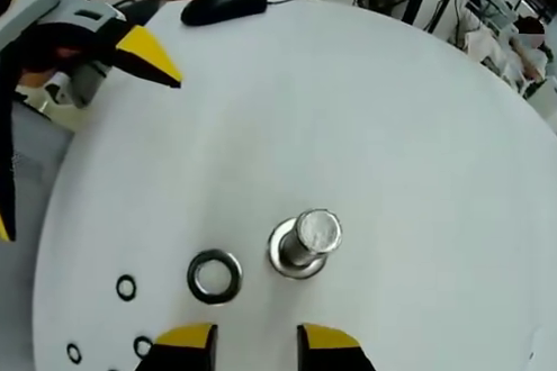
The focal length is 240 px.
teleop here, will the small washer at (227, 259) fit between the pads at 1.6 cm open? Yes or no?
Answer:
no
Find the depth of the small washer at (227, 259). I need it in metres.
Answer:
0.149
